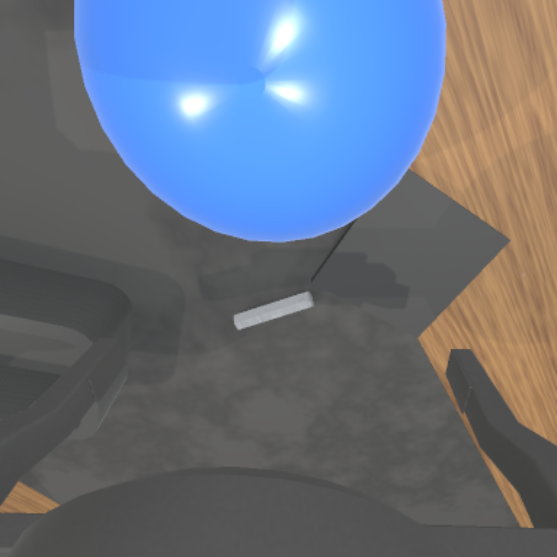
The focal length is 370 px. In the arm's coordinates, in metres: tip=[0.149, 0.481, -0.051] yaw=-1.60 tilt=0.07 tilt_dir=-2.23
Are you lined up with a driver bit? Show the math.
Driver bit: at (274, 310)
Spot straight below the gripper: (288, 307)
Error right in the picture ≈ -0.006 m
Error up in the picture ≈ -0.002 m
Picture right, in the arm's axes = (cos(yaw), sin(yaw)) = (cos(-1.60), sin(-1.60)) = (-0.029, -1.000)
Picture up, in the arm's axes = (-sin(yaw), cos(yaw)) = (1.000, -0.029)
Move = error right × picture right + error up × picture up = -0.006 × (-0.029, -1.000) + (-0.002) × (1.000, -0.029) = (-0.002, 0.006) m
New position = tip + move = (0.149, 0.481) + (-0.002, 0.006) = (0.147, 0.487) m
Distance to move = √((-0.002)² + 0.006²) = 0.006 m
Lined up (within 0.02 m)? 0.006 < 0.02, so yes
